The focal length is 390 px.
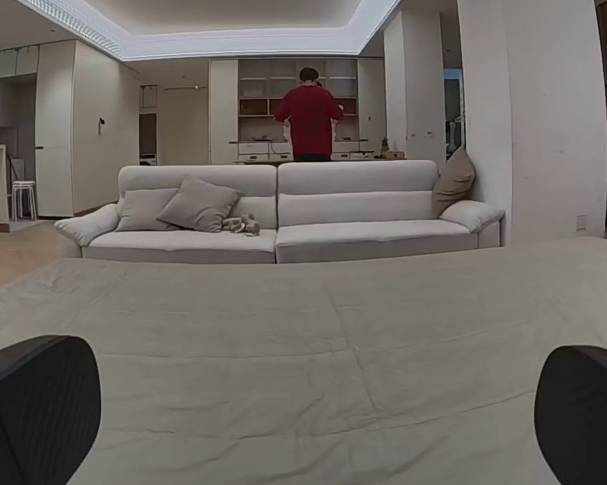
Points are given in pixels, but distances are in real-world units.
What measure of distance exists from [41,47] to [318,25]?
3.877 metres

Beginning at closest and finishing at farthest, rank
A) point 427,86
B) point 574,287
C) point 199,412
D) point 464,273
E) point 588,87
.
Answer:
point 199,412 < point 574,287 < point 464,273 < point 588,87 < point 427,86

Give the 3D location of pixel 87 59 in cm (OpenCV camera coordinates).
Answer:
(-297.0, -231.3, 432.6)

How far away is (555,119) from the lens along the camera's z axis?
6.293 feet

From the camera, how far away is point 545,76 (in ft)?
6.092

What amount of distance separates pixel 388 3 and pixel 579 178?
9.339 feet

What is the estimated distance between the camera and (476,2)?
6.656 ft

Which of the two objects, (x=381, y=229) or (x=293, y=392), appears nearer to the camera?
(x=293, y=392)

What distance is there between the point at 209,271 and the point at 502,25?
205.0cm

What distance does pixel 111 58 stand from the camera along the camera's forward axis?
196.81 inches

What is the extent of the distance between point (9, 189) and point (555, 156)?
19.936 ft

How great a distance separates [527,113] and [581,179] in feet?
1.954

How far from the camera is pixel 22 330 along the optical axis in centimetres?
68.0

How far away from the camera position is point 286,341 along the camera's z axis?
2.378 feet

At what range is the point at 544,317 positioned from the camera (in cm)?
70.7

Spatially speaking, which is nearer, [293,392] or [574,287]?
[293,392]

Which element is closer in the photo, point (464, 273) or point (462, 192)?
point (464, 273)

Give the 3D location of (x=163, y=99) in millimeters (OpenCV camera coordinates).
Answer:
(-2689, -2592, 6697)

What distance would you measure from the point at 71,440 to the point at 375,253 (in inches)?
81.62

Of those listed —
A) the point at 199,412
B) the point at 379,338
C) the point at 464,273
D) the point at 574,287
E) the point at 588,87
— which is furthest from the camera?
the point at 588,87

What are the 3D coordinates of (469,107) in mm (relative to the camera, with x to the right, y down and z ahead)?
(1142, -894, 2389)

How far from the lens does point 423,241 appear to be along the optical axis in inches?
83.12

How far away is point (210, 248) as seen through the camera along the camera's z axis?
2.095 meters
